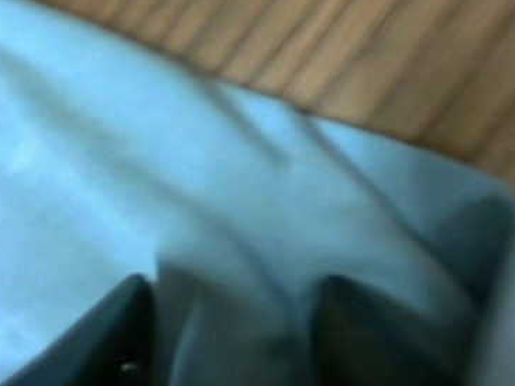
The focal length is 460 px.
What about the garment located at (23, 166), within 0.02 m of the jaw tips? No
